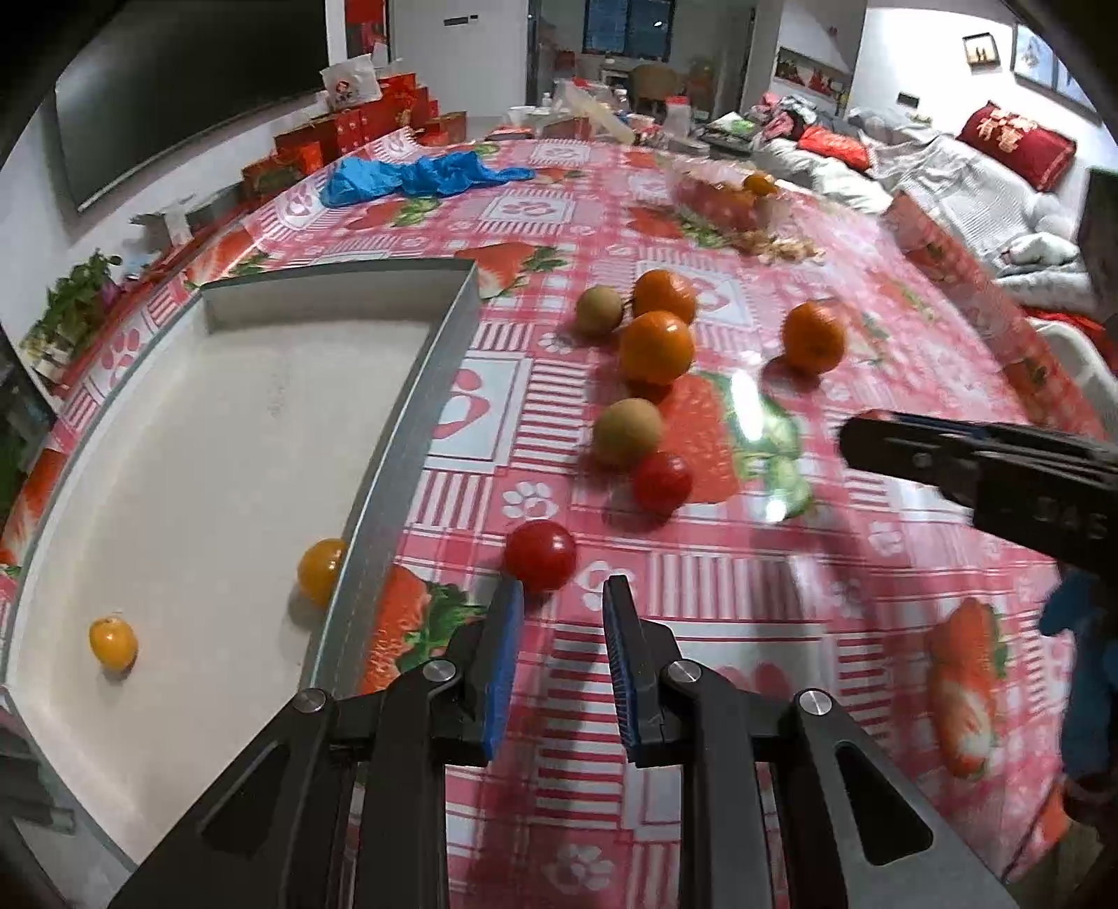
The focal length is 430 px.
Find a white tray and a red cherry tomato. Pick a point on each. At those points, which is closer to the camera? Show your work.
White tray: at (230, 449), depth ≈ 15.9 cm
Red cherry tomato: at (541, 550), depth ≈ 12.7 cm
Comparison: 12.7 < 15.9
Closer: red cherry tomato
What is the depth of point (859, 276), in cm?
31.3
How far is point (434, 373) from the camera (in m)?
0.16
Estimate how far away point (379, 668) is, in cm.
11.9
